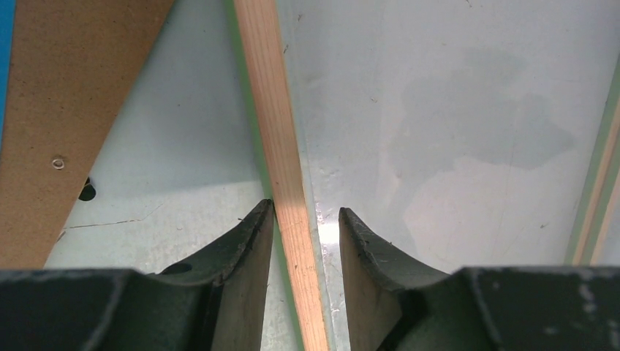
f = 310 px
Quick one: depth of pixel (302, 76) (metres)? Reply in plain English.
Along the camera's viewing axis, pixel (302, 76) is 0.153 metres out.
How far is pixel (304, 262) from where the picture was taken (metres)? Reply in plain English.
Pixel (304, 262) is at a depth of 0.167 metres.
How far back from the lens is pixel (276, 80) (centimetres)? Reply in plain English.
The estimated depth of pixel (276, 80) from the camera is 13.3 centimetres.
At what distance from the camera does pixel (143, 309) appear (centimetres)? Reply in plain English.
The distance between the lens and pixel (143, 309) is 3.9 centimetres.
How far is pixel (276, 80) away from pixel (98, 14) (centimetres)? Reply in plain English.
The segment joining pixel (276, 80) and pixel (98, 14) has a length of 6.7 centimetres.
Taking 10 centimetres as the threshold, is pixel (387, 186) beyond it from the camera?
yes
